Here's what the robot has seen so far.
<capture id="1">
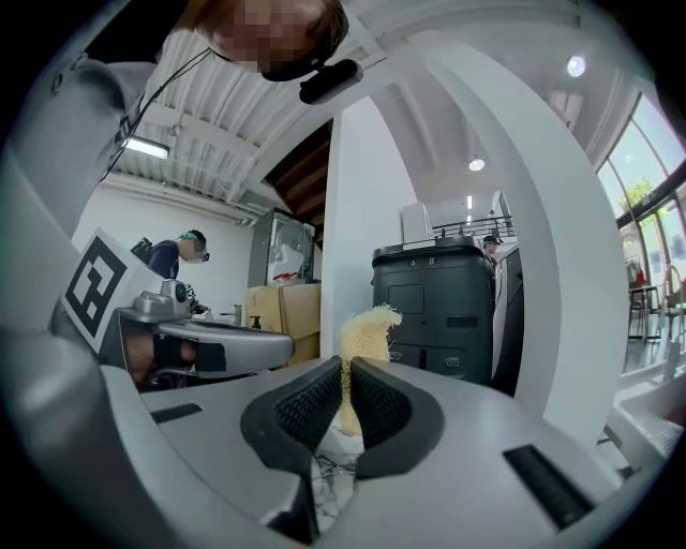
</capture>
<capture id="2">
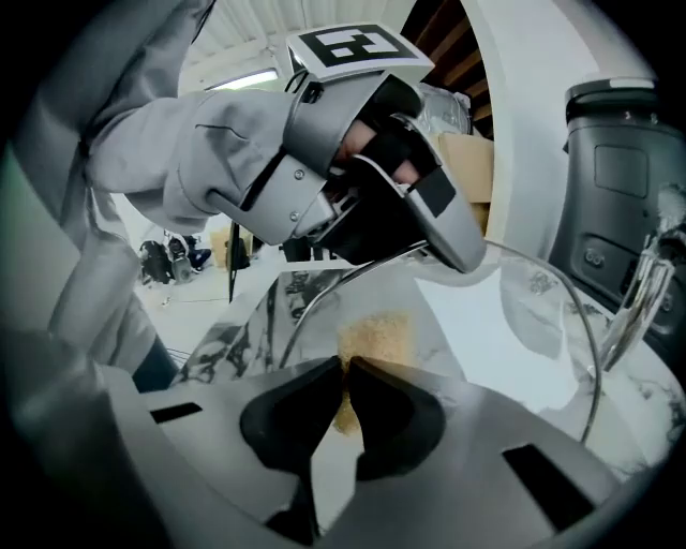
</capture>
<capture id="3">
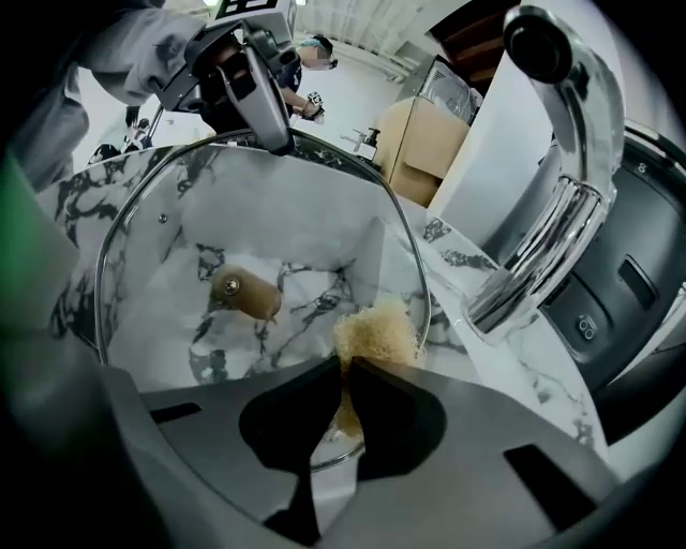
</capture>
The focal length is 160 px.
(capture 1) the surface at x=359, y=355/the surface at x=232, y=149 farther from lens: The surface at x=232, y=149.
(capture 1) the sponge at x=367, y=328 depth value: 11.6 centimetres.
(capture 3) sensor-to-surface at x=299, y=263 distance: 29.6 centimetres.
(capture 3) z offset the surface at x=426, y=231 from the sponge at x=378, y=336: 13.7 centimetres.
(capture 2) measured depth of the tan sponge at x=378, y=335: 10.5 centimetres.
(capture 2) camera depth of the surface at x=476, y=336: 24.4 centimetres.
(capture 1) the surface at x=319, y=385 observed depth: 7.8 centimetres.
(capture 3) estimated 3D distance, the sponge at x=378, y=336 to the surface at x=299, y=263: 22.3 centimetres.
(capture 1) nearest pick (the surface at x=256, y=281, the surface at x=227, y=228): The surface at x=256, y=281.
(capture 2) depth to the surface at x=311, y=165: 8.9 centimetres.
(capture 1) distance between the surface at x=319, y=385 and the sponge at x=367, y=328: 5.3 centimetres.
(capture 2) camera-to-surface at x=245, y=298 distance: 13.7 centimetres.
